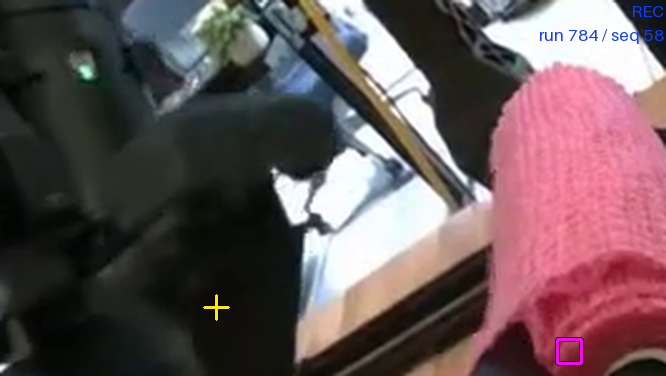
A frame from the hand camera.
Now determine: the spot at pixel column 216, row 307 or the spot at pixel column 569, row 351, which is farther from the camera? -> The spot at pixel column 216, row 307.
